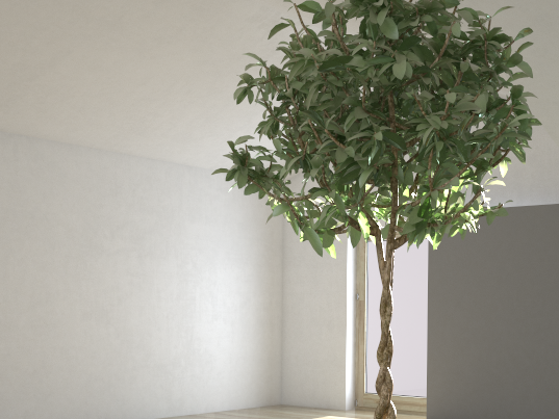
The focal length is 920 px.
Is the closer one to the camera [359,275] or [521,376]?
[521,376]

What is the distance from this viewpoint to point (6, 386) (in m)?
8.37

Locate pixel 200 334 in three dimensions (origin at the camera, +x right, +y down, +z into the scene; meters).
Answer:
(-0.89, 1.41, 10.33)

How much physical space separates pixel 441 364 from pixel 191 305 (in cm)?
283

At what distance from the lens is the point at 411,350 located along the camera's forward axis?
10.5m

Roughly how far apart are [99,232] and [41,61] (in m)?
2.16

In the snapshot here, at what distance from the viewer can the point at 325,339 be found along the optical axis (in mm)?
11009

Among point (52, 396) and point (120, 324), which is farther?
point (120, 324)

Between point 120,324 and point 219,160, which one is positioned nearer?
point 120,324

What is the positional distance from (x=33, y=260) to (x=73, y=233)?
1.76 feet

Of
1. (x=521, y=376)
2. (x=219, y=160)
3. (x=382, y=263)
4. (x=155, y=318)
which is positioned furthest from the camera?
(x=219, y=160)

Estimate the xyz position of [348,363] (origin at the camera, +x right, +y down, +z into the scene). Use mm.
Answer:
(813, 1823, 10809)

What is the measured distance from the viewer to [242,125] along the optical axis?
981cm

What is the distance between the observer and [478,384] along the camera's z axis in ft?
30.6

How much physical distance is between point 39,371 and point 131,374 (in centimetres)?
115

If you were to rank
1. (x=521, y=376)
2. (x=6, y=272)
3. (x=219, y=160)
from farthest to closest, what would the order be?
(x=219, y=160) → (x=521, y=376) → (x=6, y=272)

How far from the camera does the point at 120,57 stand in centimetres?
799

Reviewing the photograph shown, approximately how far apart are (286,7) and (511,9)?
2327 mm

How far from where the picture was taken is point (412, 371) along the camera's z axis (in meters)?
10.4

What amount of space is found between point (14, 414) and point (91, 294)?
142 cm

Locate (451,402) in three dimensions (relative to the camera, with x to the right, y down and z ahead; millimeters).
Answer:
(1802, 2026, 9496)

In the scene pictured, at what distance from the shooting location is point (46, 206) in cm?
887

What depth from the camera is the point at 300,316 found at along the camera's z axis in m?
11.3
